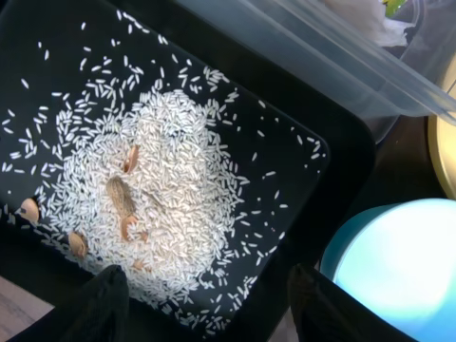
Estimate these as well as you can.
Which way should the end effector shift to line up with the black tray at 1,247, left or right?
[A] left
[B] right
[A] left
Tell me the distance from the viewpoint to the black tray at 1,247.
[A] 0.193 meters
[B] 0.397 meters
[A] 0.193 meters
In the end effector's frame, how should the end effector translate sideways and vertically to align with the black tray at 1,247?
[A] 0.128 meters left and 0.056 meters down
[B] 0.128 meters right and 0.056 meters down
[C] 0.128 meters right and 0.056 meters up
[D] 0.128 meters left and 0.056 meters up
[A] 0.128 meters left and 0.056 meters down
